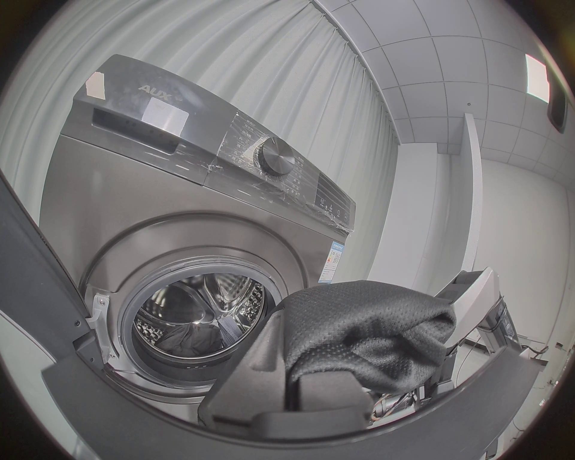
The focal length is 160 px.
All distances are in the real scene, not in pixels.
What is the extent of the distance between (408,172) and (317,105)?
2252 millimetres

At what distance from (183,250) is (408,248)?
2644 mm

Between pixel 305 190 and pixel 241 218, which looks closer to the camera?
pixel 241 218

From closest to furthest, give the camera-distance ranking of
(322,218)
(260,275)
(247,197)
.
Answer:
(247,197) < (260,275) < (322,218)

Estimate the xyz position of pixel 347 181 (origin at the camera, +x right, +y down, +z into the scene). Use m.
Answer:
(0.547, -0.434, 1.328)

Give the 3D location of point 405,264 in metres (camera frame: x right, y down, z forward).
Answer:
(1.745, 0.524, 1.915)

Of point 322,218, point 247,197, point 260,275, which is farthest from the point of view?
point 322,218

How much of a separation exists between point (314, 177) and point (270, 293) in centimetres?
24.4

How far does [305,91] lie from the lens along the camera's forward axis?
2.831ft

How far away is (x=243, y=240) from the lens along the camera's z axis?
239mm

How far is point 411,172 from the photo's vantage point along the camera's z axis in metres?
2.154

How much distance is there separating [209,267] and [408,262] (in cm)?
258.0

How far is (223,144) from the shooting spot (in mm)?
172

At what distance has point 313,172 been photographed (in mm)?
292

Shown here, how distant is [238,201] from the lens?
208 mm

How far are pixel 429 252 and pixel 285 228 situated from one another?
256.6 centimetres

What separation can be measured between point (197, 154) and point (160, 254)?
0.444 ft

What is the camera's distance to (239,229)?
0.230 metres

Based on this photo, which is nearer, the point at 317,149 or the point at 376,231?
the point at 317,149

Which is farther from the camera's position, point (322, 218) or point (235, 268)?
point (322, 218)

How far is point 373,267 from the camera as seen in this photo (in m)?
2.197

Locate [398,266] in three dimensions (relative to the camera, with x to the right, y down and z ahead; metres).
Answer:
(1.650, 0.553, 1.980)

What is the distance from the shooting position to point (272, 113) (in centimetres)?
76.1
